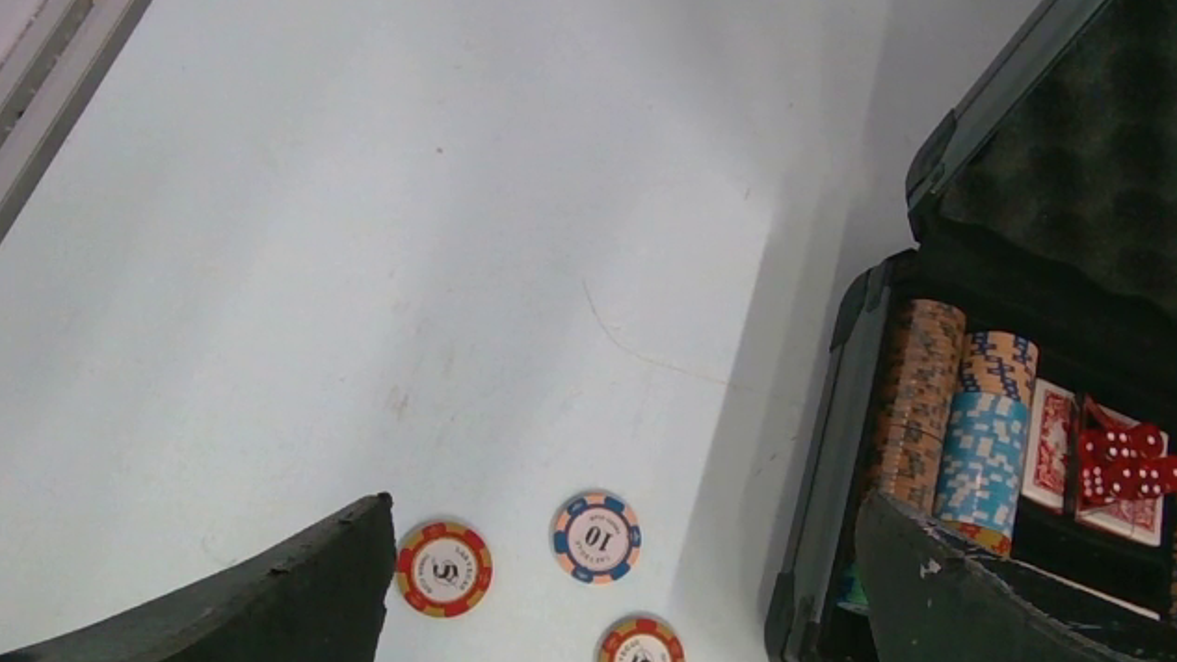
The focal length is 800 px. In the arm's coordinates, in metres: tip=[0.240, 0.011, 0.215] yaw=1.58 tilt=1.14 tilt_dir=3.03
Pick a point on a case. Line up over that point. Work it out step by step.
Case: pixel (1159, 186)
Where the gripper would land: (500, 576)
Error right in the image ≈ 0.278 m
Error up in the image ≈ 0.169 m
Image right, in the arm's axes = (cos(yaw), sin(yaw)) = (cos(1.58), sin(1.58)) = (-0.009, 1.000)
Image up, in the arm's axes = (-sin(yaw), cos(yaw)) = (-1.000, -0.009)
Move = error right × image right + error up × image up = 0.278 × (-0.009, 1.000) + 0.169 × (-1.000, -0.009) = (-0.172, 0.276) m
Goal = tip + move = (0.240, 0.011) + (-0.172, 0.276) = (0.068, 0.287) m
Length of the move = √((-0.172)² + 0.276²) = 0.325 m
Lined up before the move (within 0.02 m)? 0.325 ≥ 0.02, so no
